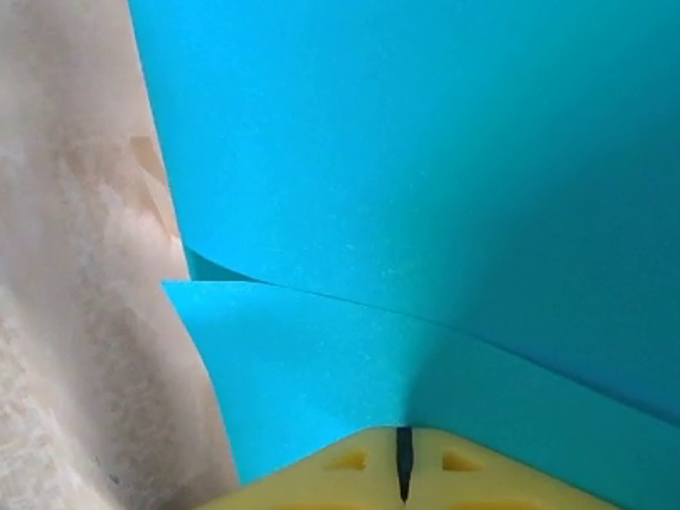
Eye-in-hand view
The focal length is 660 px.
(1) Out of the point at (34, 229) and the point at (66, 433), which is closer in?
Solution: In the depth comparison of the point at (34, 229) and the point at (66, 433), the closer one is the point at (34, 229).
(2) Give me the range from the camera to the point at (258, 93).
Solution: Looking through the camera, the point at (258, 93) is about 9.8 cm away.
(3) I want to know how far the point at (103, 379) is from the camera.
Solution: The distance from the camera to the point at (103, 379) is 19.1 cm.
(4) Figure out whether the point at (411, 480) or the point at (108, 61) is nearer the camera.
Solution: Measured from the camera, the closer of the point at (108, 61) and the point at (411, 480) is the point at (411, 480).
(5) Camera distance of the point at (369, 473)?
Solution: The point at (369, 473) sits 7.8 cm from the camera.
